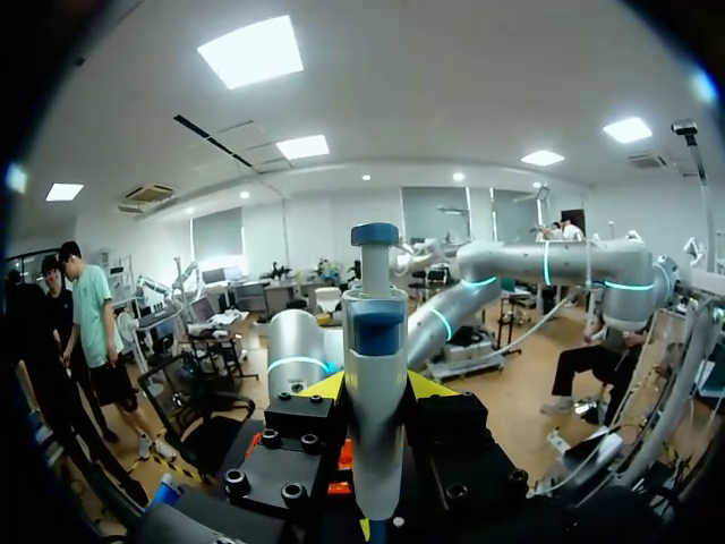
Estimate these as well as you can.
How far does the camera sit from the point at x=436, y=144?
2.92 m.

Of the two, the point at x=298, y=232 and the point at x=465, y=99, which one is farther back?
The point at x=298, y=232.

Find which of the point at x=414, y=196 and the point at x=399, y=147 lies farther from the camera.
The point at x=414, y=196.

